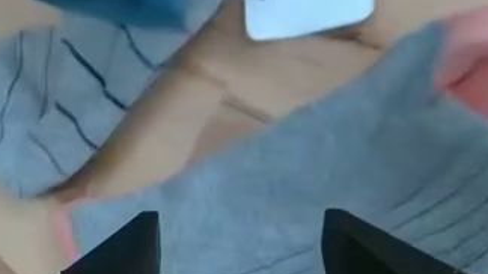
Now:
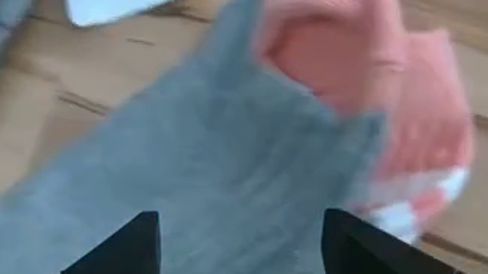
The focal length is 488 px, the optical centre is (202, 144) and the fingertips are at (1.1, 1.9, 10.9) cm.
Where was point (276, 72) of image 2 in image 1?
[460, 104]
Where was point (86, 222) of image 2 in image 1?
[237, 217]
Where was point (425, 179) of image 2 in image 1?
out of view
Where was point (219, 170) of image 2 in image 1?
[377, 190]
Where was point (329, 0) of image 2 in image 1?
out of view
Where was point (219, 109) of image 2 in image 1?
[385, 131]
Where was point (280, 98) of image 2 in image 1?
[461, 129]
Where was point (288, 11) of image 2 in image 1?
[482, 48]
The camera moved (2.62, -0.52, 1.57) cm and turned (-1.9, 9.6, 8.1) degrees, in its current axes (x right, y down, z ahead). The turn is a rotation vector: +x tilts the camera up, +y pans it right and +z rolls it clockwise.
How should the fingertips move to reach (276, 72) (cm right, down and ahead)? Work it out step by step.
Match in image 1: (460, 104)
Lens distortion: small
With the camera's turn undone = (460, 104) rotated by (1.9, -9.6, -8.1) degrees = (356, 63)
Parallax in x = 356 - 276 = 80 px
Pixels from centre = 356 - 202 = 154 px
Depth = (focal length * move right - pixels from centre * move ahead) / parallax = (488 * 2.62 - 154 * 1.57) / 80 = (1278.56 - 241.78) / 80 = 1036.78 / 80 = 13.0 cm
Right of the camera = (x - centre x) * depth / focal length = (276 - 202) * 13.0 / 488 = 2.0 cm
Down from the camera = (y - centre y) * depth / focal length = (72 - 144) * 13.0 / 488 = -1.9 cm
Offset = (right, down, depth) - fingertips = (2.0, -1.9, 13.0) - (1.1, 1.9, 10.9) = (0.9, -3.8, 2.1) cm
If I closed now, would that point be between the fingertips? no
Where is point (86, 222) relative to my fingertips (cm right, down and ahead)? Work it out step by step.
Match in image 1: (237, 217)
Lens distortion: small
With the camera's turn undone = (237, 217) rotated by (1.9, -9.6, -8.1) degrees = (164, 201)
Parallax in x = 164 - 86 = 78 px
Pixels from centre = 164 - 202 = -38 px
Depth = (focal length * move right - pixels from centre * move ahead) / parallax = (488 * 2.62 - (-38) * 1.57) / 78 = (1278.56 - (-59.66)) / 78 = 1338.22 / 78 = 17.2 cm
Right of the camera = (x - centre x) * depth / focal length = (86 - 202) * 17.2 / 488 = -4.1 cm
Down from the camera = (y - centre y) * depth / focal length = (222 - 144) * 17.2 / 488 = 2.7 cm
Offset = (right, down, depth) - fingertips = (-4.1, 2.7, 17.2) - (1.1, 1.9, 10.9) = (-5.2, 0.8, 6.3) cm
If I closed now, would that point be between the fingertips? no
